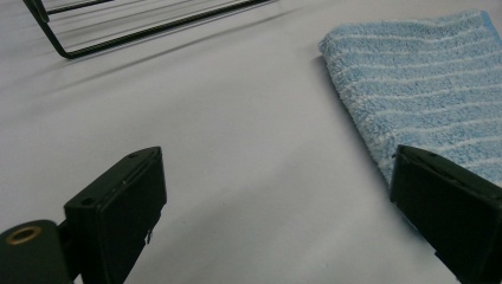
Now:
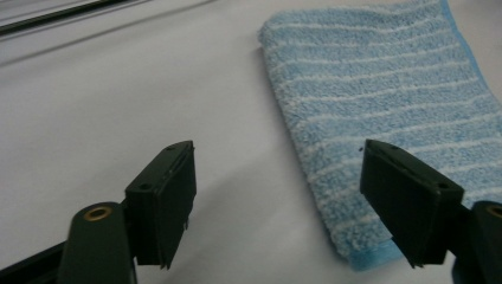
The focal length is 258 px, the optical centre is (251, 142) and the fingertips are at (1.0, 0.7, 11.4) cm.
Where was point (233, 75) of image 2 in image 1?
[298, 80]
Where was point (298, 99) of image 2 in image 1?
[365, 97]
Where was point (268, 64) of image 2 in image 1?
[332, 69]
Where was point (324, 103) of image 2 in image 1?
[388, 101]
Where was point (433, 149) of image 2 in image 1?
[493, 140]
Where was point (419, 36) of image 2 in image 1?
[464, 44]
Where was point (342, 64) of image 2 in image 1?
[398, 69]
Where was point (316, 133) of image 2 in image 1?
[385, 124]
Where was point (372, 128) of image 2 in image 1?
[432, 122]
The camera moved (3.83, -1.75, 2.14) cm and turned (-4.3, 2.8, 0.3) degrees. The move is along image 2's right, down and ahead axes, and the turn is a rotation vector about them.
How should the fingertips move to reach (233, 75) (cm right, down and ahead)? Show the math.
In image 1: (298, 80)
Lens distortion: small
Corrected for the turn = (298, 80) rotated by (4.3, -2.8, -0.3) degrees = (286, 59)
Disparity in x = 286 - 233 = 53 px
Pixels from centre = 286 - 251 = 35 px
Depth = (focal length * move right - pixels from centre * move ahead) / disparity = (258 * 3.83 - 35 * 2.14) / 53 = (988.14 - 74.9) / 53 = 913.24 / 53 = 17.2 cm
Right of the camera = (x - centre x) * depth / focal length = (233 - 251) * 17.2 / 258 = -1.2 cm
Down from the camera = (y - centre y) * depth / focal length = (75 - 142) * 17.2 / 258 = -4.5 cm
From the fingertips = (right, down, depth) - fingertips = (-1.2, -4.5, 17.2) - (1.0, 0.7, 11.4) = (-2.2, -5.2, 5.8) cm
Between the fingers? no
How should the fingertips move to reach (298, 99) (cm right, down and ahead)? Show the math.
In image 1: (365, 97)
Lens distortion: small
Corrected for the turn = (365, 97) rotated by (4.3, -2.8, -0.3) degrees = (352, 77)
Disparity in x = 352 - 298 = 54 px
Pixels from centre = 352 - 251 = 101 px
Depth = (focal length * move right - pixels from centre * move ahead) / disparity = (258 * 3.83 - 101 * 2.14) / 54 = (988.14 - 216.14) / 54 = 772 / 54 = 14.3 cm
Right of the camera = (x - centre x) * depth / focal length = (298 - 251) * 14.3 / 258 = 2.6 cm
Down from the camera = (y - centre y) * depth / focal length = (99 - 142) * 14.3 / 258 = -2.4 cm
From the fingertips = (right, down, depth) - fingertips = (2.6, -2.4, 14.3) - (1.0, 0.7, 11.4) = (1.6, -3.1, 2.9) cm
Between the fingers? no
